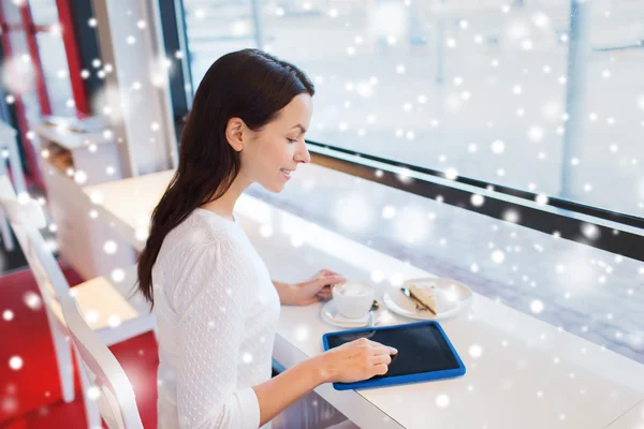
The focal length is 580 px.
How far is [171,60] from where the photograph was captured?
244cm

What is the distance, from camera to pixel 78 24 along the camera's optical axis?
2.88 meters

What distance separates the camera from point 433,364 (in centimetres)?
98

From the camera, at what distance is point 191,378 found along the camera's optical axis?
2.79ft

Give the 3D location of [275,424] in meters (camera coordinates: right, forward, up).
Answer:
(-0.12, 1.48, -0.54)

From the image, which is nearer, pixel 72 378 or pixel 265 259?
pixel 265 259

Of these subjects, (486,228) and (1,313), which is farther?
(1,313)

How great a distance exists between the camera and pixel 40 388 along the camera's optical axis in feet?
6.84

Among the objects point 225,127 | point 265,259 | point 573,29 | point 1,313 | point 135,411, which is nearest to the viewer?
point 135,411

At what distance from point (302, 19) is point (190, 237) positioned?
135 centimetres

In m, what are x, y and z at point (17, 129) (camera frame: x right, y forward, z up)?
(-2.53, 4.79, 0.71)

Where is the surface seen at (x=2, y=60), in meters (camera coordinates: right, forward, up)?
(-2.49, 4.49, 1.20)

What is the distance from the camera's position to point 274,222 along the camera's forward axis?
183cm

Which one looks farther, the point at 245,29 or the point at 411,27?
the point at 245,29

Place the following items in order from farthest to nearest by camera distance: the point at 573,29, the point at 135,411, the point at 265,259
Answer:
the point at 265,259, the point at 573,29, the point at 135,411

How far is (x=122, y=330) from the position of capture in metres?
1.71

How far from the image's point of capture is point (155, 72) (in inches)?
95.3

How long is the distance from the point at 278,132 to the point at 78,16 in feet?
7.70

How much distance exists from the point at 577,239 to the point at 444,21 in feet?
2.27

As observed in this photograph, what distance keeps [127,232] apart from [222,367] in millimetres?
1097

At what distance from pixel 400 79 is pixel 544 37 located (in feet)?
1.69

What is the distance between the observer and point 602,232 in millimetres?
1124

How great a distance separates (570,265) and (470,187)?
0.30 m
